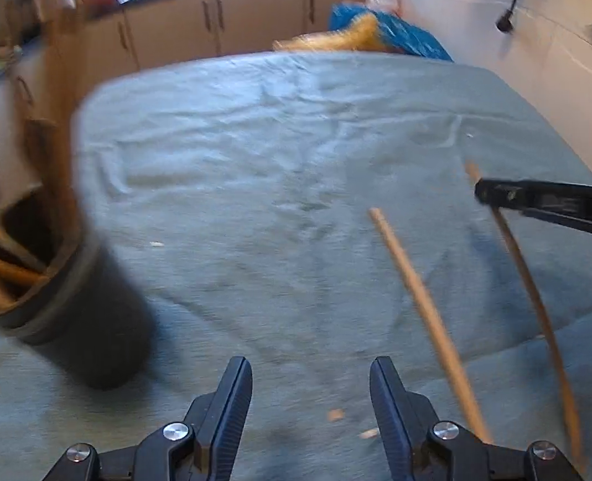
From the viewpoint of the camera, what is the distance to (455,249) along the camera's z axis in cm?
23.7

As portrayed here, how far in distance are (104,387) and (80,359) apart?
40mm

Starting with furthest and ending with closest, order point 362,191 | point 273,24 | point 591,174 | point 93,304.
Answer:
point 273,24 > point 591,174 > point 362,191 > point 93,304

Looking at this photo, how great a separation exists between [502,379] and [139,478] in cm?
20.3

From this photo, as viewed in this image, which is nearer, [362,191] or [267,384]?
[267,384]

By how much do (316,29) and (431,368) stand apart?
1.441 m

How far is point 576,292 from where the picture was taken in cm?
20.9

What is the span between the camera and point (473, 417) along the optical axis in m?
0.155

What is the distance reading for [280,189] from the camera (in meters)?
0.278

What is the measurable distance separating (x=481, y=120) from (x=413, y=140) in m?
0.133

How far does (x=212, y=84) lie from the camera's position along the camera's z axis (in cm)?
42.1

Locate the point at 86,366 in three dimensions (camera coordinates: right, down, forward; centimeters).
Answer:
(-11.3, 6.3, 14.7)

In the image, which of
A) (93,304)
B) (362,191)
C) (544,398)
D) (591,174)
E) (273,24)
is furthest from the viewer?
(273,24)

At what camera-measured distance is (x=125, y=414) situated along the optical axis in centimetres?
16.2

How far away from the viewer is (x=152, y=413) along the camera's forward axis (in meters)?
0.164

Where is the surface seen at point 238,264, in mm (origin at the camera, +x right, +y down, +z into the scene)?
(-40, 16, 231)

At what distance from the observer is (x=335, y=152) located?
1.019 ft

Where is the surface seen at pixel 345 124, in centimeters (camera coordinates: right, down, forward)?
(5.1, -12.3, 34.3)

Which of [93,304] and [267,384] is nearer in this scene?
[93,304]

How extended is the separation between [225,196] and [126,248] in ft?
0.295

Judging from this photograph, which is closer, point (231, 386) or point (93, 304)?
point (231, 386)

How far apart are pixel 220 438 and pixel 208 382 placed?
11.3 centimetres

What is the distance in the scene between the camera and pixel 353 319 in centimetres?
20.2
